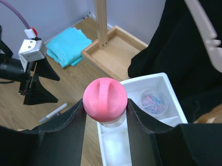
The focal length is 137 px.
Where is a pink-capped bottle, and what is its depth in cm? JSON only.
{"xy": [104, 100], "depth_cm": 11.4}
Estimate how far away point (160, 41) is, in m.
0.374
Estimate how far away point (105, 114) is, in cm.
11.5
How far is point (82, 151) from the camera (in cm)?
47.1
